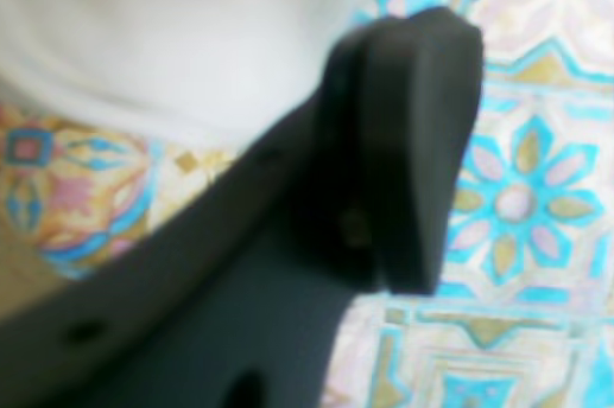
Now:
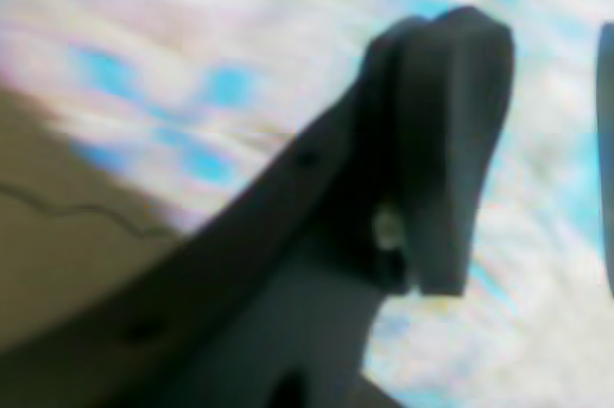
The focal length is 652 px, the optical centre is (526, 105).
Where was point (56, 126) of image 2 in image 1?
hidden
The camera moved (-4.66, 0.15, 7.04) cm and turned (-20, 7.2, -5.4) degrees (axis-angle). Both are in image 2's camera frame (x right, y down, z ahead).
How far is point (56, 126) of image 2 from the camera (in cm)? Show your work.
Same point in image 1: hidden, so can't triangulate
Estimated depth ≈ 18.5 cm
